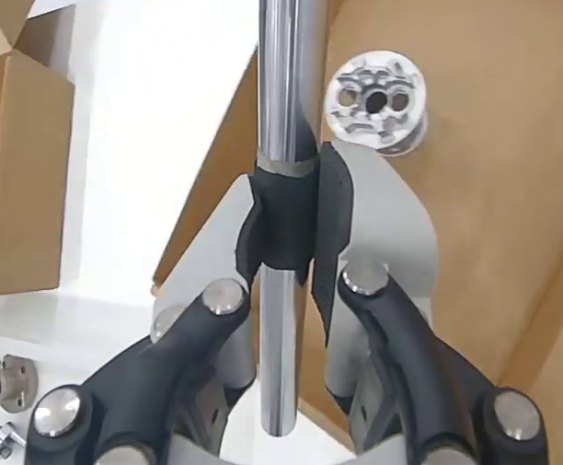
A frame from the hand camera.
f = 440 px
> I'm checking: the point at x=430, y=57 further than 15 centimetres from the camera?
Yes
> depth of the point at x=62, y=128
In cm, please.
Roughly 41.6 centimetres
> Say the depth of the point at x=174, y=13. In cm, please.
Roughly 37.8 centimetres
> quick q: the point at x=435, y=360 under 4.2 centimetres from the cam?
No
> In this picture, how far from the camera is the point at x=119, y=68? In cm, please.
Roughly 41.0 centimetres
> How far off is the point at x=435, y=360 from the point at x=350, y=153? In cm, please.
Roughly 5.3 centimetres
